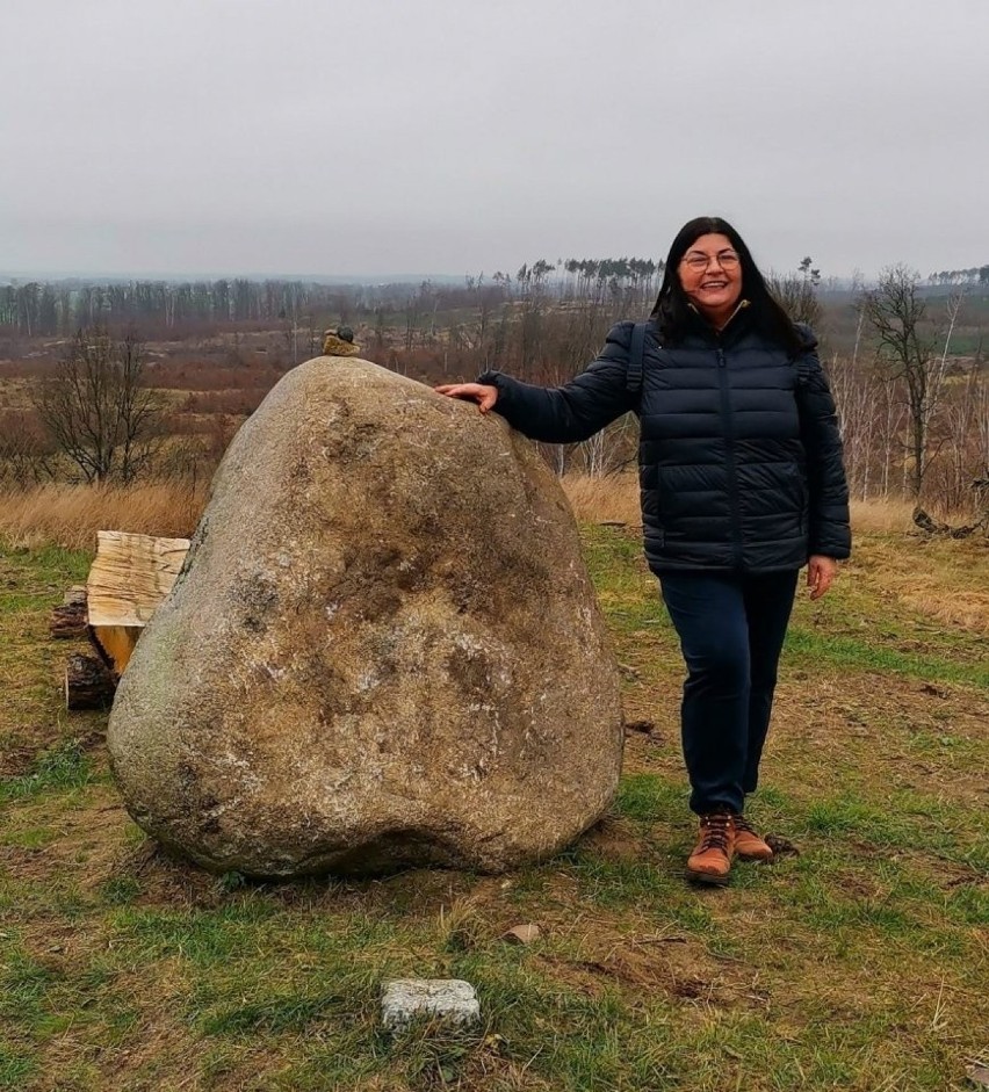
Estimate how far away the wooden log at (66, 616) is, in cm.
703.5
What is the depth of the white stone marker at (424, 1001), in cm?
253.7
